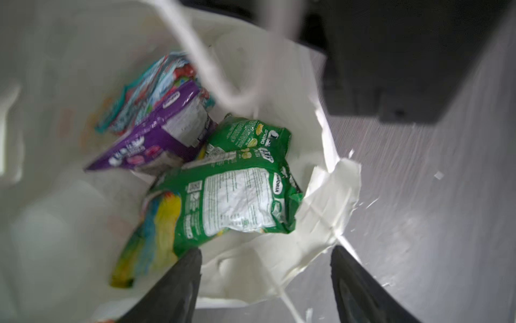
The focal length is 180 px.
Query: Gripper fingertips to the bigger green packet at (237, 201), straight line: at most 10 cm?
Result: yes
Query: Would driving the gripper straight ahead bring it within 5 cm of the smaller green packet at (248, 134)?
Result: yes
Query: Would the gripper fingertips undershoot the smaller green packet at (248, 134) given a forward move of 26 cm?
Result: no
